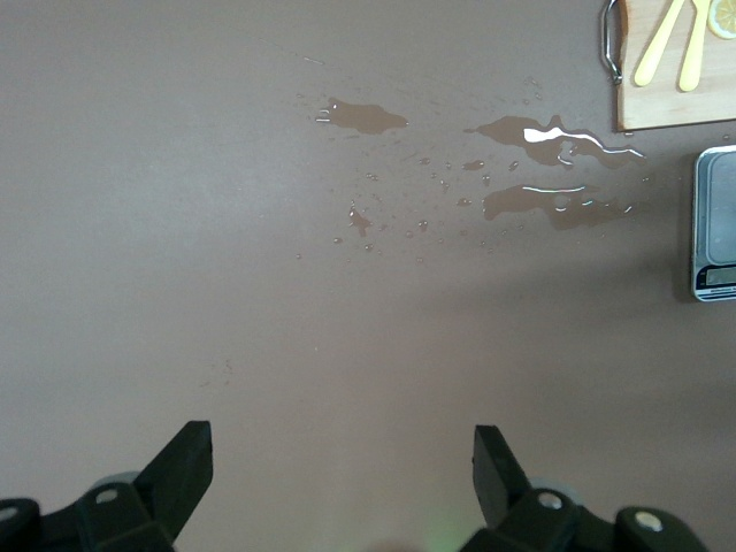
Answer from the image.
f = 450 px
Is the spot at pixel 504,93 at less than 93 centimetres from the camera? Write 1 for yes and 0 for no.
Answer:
1
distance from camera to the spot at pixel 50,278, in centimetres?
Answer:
Close to 61 centimetres.
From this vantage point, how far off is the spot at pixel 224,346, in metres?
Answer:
Estimated at 0.63 metres.
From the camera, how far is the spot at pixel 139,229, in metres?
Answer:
Approximately 0.60 metres.
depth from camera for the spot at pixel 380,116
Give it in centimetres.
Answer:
Maybe 57 centimetres.
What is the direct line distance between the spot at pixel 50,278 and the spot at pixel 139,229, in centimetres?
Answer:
The distance is about 15 centimetres.
